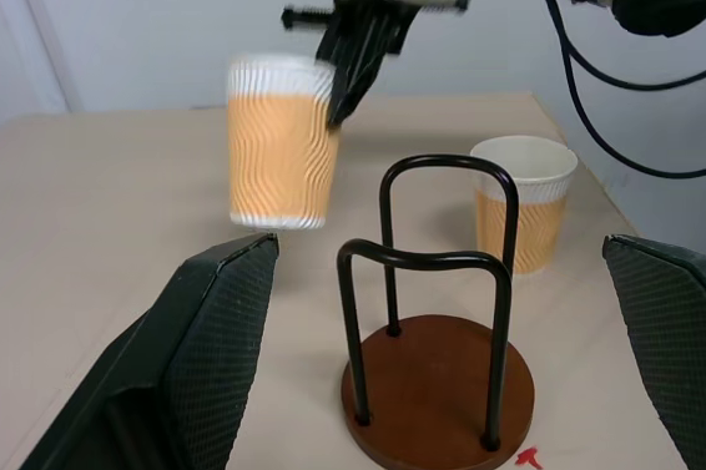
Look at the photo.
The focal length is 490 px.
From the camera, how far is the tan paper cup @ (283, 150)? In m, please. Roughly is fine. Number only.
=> 0.28
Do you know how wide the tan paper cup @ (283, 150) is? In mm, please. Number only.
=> 63
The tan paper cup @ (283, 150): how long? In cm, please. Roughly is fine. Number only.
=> 10
